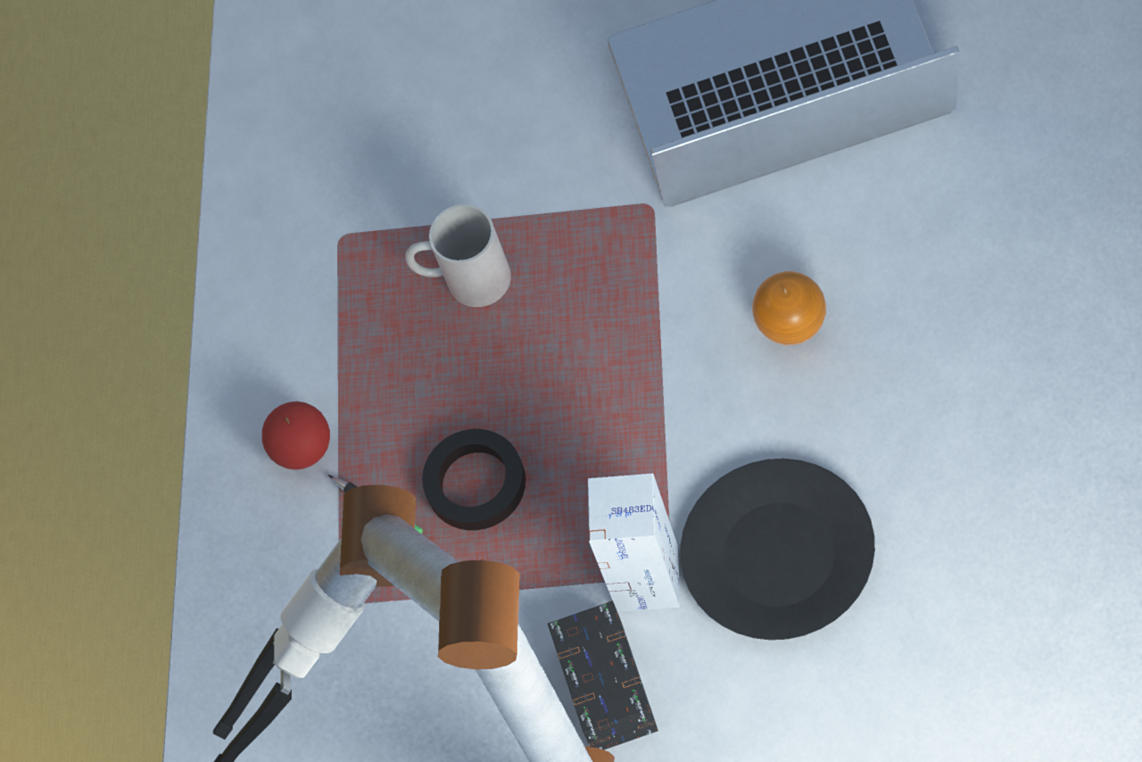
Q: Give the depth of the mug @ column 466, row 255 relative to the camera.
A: 4.12m
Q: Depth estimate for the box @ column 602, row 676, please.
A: 3.81m
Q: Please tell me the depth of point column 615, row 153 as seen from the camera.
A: 4.15m
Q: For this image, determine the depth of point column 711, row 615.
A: 3.87m
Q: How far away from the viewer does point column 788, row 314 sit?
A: 3.95m
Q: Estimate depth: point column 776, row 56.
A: 4.16m
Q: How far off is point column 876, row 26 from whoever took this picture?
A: 4.15m
